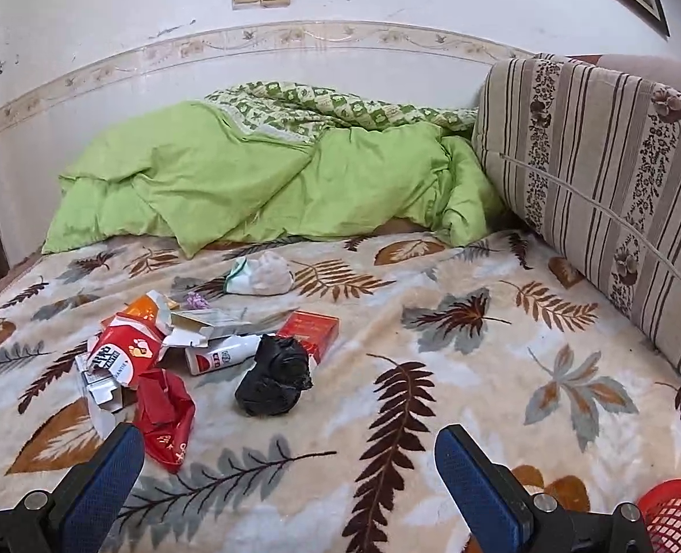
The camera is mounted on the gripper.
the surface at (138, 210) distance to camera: 25.2 in
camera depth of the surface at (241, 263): 19.5 in
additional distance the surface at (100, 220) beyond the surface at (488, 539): 22.8 in
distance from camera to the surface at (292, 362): 9.8 in
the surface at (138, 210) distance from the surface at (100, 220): 4.2 in
